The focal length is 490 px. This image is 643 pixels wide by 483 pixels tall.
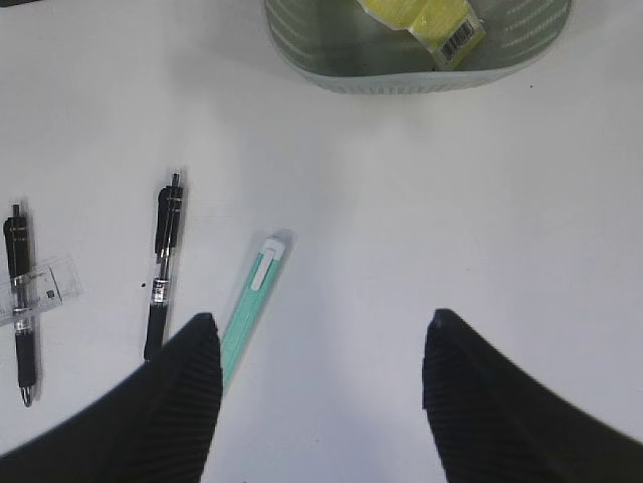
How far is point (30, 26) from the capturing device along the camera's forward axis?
35.6 cm

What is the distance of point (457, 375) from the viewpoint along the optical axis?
0.09m

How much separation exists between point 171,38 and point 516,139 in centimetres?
24.4

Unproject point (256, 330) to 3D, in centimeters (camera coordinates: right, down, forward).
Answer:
(-4.7, 7.6, 34.8)

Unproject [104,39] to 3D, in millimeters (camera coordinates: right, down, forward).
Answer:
(-154, -129, 350)

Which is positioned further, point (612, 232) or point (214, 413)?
point (612, 232)

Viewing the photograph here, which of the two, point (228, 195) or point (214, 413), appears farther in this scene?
point (228, 195)

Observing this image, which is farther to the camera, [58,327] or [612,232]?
[58,327]

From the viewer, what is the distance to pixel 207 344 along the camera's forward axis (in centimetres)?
10.5

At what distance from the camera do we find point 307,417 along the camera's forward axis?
34.7cm

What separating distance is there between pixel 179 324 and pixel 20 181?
0.16m

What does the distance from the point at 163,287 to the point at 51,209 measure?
10.3 centimetres

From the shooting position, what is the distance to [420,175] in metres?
0.33

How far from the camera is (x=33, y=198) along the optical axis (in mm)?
363

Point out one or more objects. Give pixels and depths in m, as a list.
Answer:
- waste paper [427,20]: 0.300 m
- basket [402,75]: 0.227 m

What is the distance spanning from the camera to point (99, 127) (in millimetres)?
354

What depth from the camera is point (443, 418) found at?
0.10m

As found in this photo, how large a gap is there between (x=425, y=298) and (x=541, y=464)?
27.5cm
